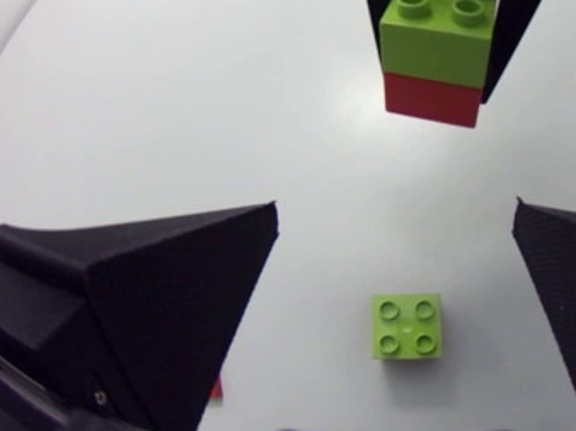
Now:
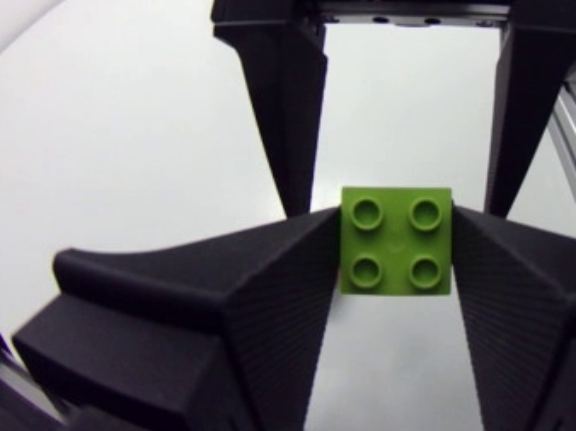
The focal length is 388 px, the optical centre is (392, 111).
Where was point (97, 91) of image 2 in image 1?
[134, 5]
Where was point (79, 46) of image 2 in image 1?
out of view
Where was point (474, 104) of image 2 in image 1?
out of view
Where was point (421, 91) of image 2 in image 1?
out of view
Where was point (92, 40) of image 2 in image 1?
out of view
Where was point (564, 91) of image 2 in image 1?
out of view
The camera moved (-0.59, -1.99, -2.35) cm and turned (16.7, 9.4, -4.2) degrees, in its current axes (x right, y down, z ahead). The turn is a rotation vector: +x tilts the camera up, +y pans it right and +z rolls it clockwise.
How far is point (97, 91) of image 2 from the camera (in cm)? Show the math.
Same point in image 1: (134, 5)
Lens distortion: too large to triangulate
Depth by eye ≈ 36.5 cm
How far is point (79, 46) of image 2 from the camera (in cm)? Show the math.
Same point in image 1: out of view, so can't triangulate
Depth by eye ≈ 43.4 cm
